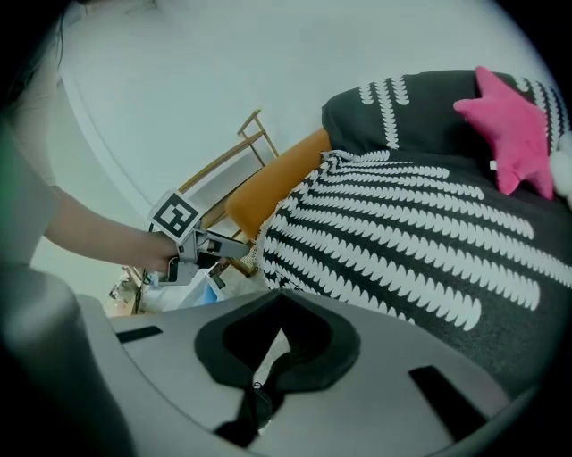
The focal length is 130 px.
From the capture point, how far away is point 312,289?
28.0cm

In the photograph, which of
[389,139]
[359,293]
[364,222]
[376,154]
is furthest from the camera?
[376,154]

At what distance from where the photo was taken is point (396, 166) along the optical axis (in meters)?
0.342

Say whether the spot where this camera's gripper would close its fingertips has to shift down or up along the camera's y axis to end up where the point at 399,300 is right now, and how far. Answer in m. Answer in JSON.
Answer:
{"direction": "down", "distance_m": 0.061}

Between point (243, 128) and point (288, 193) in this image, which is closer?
point (288, 193)

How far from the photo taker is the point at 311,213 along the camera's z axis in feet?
1.249

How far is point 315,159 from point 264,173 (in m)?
0.216

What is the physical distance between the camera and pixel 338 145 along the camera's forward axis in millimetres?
504

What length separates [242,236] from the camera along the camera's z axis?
3.516 ft

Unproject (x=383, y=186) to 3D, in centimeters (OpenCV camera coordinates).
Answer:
(26.7, -10.1, 30.8)

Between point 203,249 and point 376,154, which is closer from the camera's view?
point 203,249

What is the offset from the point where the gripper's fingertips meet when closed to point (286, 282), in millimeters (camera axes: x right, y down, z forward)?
(15, 111, 262)

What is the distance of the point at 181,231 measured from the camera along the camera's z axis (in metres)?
0.176

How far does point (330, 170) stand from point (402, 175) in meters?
0.253

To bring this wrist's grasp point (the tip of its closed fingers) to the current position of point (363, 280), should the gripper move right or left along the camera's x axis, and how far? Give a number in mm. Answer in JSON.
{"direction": "right", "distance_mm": 144}

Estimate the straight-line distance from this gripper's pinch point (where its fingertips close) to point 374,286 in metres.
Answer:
0.182

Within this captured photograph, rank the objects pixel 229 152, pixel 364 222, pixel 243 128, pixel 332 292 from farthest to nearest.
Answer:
pixel 243 128 > pixel 229 152 > pixel 364 222 > pixel 332 292

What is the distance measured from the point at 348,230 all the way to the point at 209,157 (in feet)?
3.307

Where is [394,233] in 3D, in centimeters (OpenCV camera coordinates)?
(20.7, 1.6, 21.3)

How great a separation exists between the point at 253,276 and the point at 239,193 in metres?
0.650

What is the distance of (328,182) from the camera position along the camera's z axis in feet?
1.478

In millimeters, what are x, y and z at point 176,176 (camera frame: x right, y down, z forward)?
(-724, -329, 749)

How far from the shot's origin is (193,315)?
2.37 inches

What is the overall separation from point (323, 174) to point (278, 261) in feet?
1.137

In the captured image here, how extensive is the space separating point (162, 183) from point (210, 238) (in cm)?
88.5

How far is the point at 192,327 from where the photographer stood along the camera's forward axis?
0.165 feet

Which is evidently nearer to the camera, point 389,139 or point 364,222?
point 364,222
